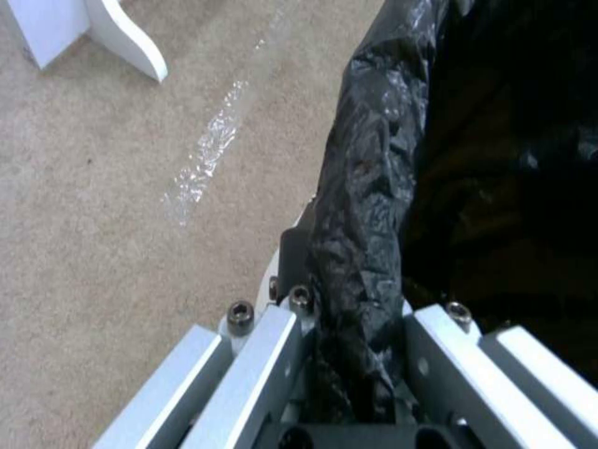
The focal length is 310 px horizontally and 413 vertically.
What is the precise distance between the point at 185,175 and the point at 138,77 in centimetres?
17.6

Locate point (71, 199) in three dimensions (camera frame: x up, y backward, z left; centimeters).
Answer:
(2.7, -42.8, 32.3)

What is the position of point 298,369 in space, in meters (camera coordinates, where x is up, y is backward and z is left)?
(-0.033, -0.092, 0.000)

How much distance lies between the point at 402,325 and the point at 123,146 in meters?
0.508

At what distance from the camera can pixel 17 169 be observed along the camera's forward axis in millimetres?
425

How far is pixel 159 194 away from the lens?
1.512ft

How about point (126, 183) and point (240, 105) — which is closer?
point (126, 183)

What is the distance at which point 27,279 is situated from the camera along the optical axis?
37.9cm

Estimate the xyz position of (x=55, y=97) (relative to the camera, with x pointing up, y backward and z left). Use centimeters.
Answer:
(15.1, -47.9, 38.9)

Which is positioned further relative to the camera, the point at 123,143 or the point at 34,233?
the point at 123,143

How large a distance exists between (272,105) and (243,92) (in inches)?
2.23

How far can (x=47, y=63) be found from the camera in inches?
18.56

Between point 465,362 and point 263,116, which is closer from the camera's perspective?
point 465,362

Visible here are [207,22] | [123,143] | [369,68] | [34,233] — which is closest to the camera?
[369,68]

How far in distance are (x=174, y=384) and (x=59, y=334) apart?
403mm

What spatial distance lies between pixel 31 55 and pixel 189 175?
267 mm

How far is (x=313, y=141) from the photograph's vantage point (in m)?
0.568

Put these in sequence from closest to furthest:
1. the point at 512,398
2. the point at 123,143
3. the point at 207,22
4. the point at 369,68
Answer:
the point at 512,398, the point at 369,68, the point at 123,143, the point at 207,22

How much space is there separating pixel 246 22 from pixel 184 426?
2.244ft

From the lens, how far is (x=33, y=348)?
0.355 m

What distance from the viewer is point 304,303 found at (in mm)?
97

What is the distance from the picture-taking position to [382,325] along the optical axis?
0.279 feet

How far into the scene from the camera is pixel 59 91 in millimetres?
484
